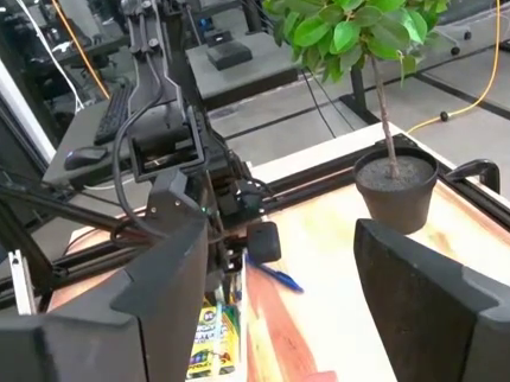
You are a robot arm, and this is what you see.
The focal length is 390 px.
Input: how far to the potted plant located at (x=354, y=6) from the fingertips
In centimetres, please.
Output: 33.8
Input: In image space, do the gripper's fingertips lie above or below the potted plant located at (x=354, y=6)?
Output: below
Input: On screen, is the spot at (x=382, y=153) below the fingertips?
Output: no
